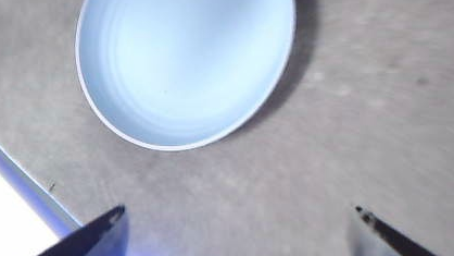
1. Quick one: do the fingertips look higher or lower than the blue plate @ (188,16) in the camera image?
Lower.
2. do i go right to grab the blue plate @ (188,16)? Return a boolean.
False
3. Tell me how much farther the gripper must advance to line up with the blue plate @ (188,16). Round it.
0.31 m.
